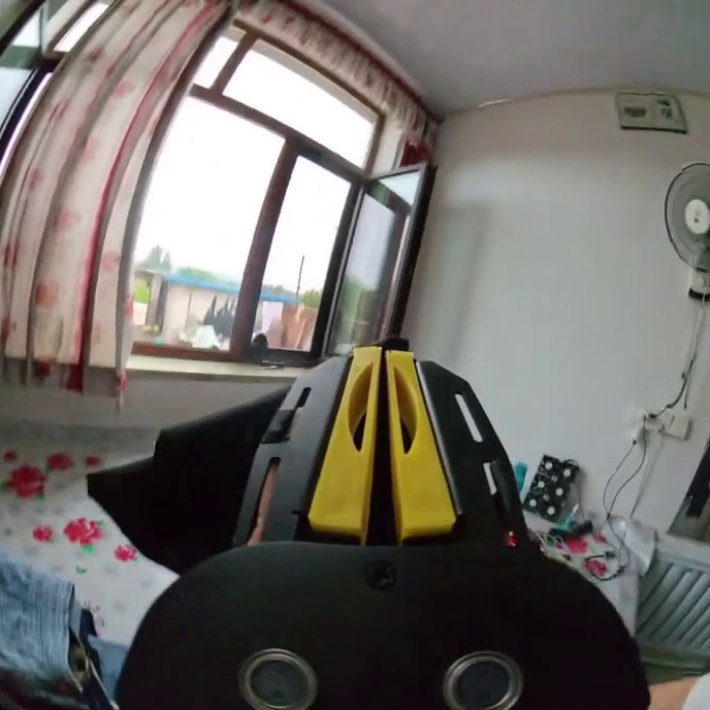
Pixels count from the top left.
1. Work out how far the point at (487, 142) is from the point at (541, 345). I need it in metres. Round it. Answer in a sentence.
The vector from the point at (487, 142) to the point at (541, 345) has a length of 1.5 meters.
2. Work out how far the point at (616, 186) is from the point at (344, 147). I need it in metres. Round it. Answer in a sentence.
The vector from the point at (616, 186) to the point at (344, 147) has a length of 1.9 meters.
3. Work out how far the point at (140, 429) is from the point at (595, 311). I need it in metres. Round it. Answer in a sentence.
The vector from the point at (140, 429) to the point at (595, 311) has a length of 2.4 meters.
